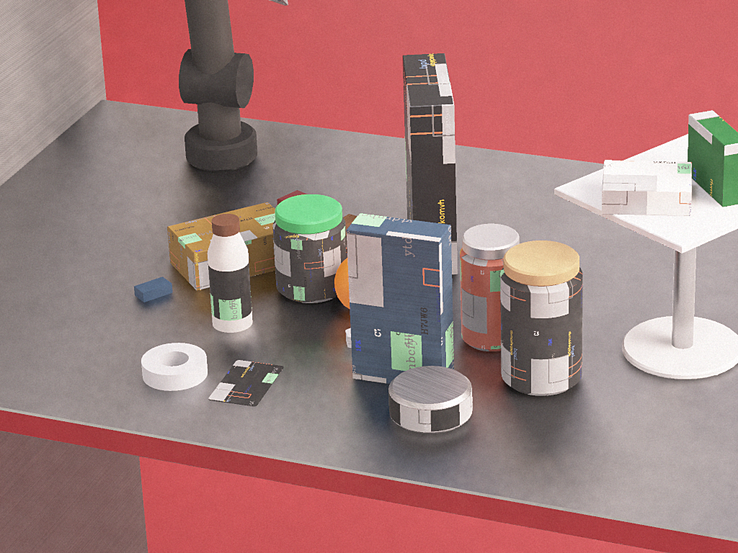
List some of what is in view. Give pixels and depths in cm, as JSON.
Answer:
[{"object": "can", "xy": [430, 399], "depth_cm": 244.0}, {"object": "box", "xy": [713, 156], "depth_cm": 244.5}]

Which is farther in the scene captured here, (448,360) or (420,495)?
(448,360)

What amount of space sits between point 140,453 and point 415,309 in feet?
1.04

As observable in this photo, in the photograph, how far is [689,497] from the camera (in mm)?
2330

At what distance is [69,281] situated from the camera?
109.08 inches

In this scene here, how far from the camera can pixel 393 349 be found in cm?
251.8

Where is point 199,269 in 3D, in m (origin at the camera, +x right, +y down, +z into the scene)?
(-0.191, -0.008, 2.730)

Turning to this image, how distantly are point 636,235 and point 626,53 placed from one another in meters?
2.81

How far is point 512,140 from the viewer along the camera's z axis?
16.991ft

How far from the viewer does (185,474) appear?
4.04 metres

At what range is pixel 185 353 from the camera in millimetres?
2575

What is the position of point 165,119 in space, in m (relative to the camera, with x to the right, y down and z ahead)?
(-0.266, -0.205, 3.167)

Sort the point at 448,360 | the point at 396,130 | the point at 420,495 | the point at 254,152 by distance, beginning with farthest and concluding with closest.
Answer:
the point at 396,130
the point at 254,152
the point at 448,360
the point at 420,495

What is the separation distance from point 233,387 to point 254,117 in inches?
111.61

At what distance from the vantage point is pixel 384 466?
239.7 centimetres

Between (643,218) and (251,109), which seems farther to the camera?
(251,109)

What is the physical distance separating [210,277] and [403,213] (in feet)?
1.14

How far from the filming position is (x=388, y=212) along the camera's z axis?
9.523 ft
